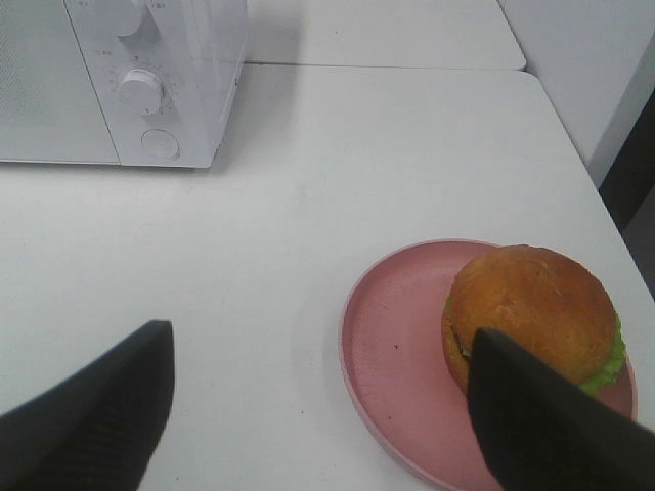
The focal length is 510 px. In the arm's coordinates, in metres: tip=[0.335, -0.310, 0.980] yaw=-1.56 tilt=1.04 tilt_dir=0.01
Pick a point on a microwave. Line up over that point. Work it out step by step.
Microwave: pixel (155, 83)
Where the gripper would land: below the image
Offset right in the image ≈ -0.142 m
Offset up in the image ≈ 0.327 m
Image right, in the arm's axes = (cos(yaw), sin(yaw)) = (cos(-1.56), sin(-1.56)) = (0.011, -1.000)
Image up, in the arm's axes = (-sin(yaw), cos(yaw)) = (1.000, 0.011)
Move = offset right × image right + offset up × image up = -0.142 × (0.011, -1.000) + 0.327 × (1.000, 0.011) = (0.325, 0.146) m
Goal = tip + move = (0.335, -0.310) + (0.325, 0.146) = (0.660, -0.164) m
Distance to move = √(0.325² + 0.146²) = 0.356 m
Already lined up (within 0.02 m)? 0.356 ≥ 0.02, so no
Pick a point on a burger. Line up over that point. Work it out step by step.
Burger: pixel (532, 308)
Where the gripper would land: below the image
Offset right in the image ≈ 0.127 m
Offset up in the image ≈ 0.102 m
Image right, in the arm's axes = (cos(yaw), sin(yaw)) = (cos(-1.56), sin(-1.56)) = (0.011, -1.000)
Image up, in the arm's axes = (-sin(yaw), cos(yaw)) = (1.000, 0.011)
Move = offset right × image right + offset up × image up = 0.127 × (0.011, -1.000) + 0.102 × (1.000, 0.011) = (0.103, -0.126) m
Goal = tip + move = (0.335, -0.310) + (0.103, -0.126) = (0.438, -0.436) m
Distance to move = √(0.103² + (-0.126)²) = 0.163 m
Already lined up (within 0.02 m)? 0.163 ≥ 0.02, so no
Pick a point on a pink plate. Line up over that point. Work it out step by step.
Pink plate: pixel (394, 349)
Where the gripper would land: below the image
Offset right in the image ≈ 0.059 m
Offset up in the image ≈ 0.119 m
Image right, in the arm's axes = (cos(yaw), sin(yaw)) = (cos(-1.56), sin(-1.56)) = (0.011, -1.000)
Image up, in the arm's axes = (-sin(yaw), cos(yaw)) = (1.000, 0.011)
Move = offset right × image right + offset up × image up = 0.059 × (0.011, -1.000) + 0.119 × (1.000, 0.011) = (0.120, -0.058) m
Goal = tip + move = (0.335, -0.310) + (0.120, -0.058) = (0.455, -0.368) m
Distance to move = √(0.120² + (-0.058)²) = 0.133 m
Already lined up (within 0.02 m)? 0.133 ≥ 0.02, so no
